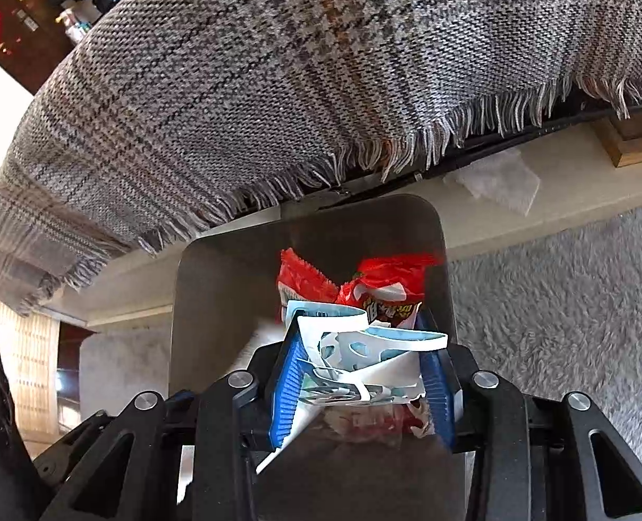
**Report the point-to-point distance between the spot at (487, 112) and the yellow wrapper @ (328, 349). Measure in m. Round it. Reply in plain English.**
This photo doesn't show any yellow wrapper.

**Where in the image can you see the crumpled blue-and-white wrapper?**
(364, 352)

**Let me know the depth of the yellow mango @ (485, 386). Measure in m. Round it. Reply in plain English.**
I don't see any yellow mango in this image.

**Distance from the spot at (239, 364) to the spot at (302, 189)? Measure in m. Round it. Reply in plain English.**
That's roughly 0.11 m.

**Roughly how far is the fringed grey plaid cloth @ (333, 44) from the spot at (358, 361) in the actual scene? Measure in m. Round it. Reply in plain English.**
My estimate is 0.11 m.

